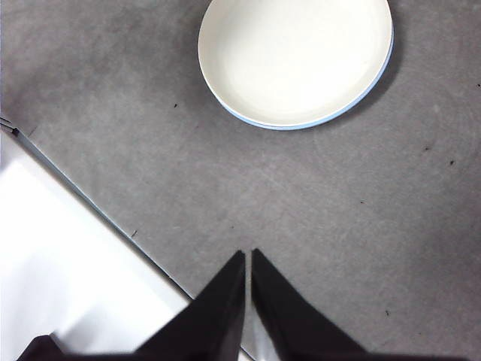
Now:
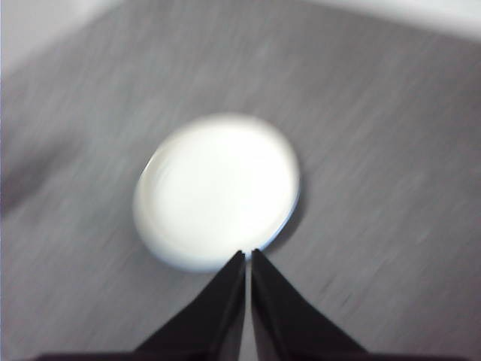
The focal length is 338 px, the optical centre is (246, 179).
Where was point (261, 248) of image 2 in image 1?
[345, 113]
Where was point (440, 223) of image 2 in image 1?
out of view
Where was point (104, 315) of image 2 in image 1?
[181, 183]
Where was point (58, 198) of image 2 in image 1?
[115, 64]
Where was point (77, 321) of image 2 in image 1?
[156, 188]
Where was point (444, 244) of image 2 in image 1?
out of view
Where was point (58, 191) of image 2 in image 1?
[114, 57]
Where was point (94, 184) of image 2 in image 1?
[149, 46]
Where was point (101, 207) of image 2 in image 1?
[161, 73]
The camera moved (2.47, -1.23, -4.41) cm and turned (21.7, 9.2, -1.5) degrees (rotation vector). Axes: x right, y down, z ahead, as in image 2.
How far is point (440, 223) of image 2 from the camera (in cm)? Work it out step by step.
Match in image 1: out of view, so can't triangulate
Estimated depth ≈ 40.2 cm
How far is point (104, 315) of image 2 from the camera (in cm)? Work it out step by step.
Match in image 1: (181, 183)
Lens distortion: small
Corrected for the turn = (181, 183) rotated by (-21.7, -9.2, 1.5) degrees = (112, 319)
Disparity in x = 112 - 104 = 8 px, too small to triangulate
Estimated depth ≈ 37.8 cm
